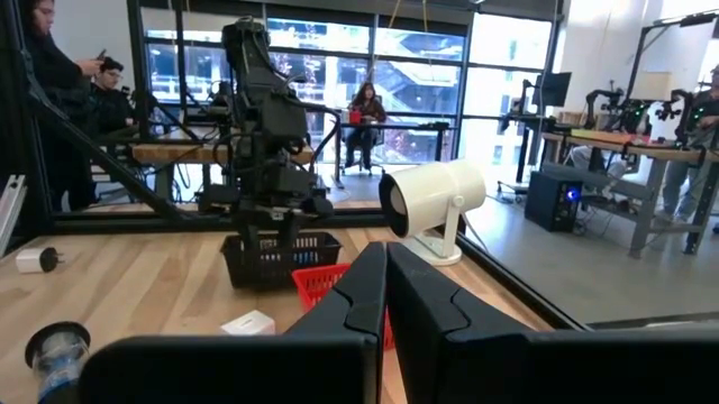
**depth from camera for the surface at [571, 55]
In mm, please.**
4247 mm.

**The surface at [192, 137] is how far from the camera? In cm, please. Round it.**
176 cm.

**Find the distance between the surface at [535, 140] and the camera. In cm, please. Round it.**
384 cm.

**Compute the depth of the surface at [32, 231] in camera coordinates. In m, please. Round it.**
0.61 m.

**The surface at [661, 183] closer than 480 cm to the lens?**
Yes.

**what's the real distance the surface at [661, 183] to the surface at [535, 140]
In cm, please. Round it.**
141 cm.

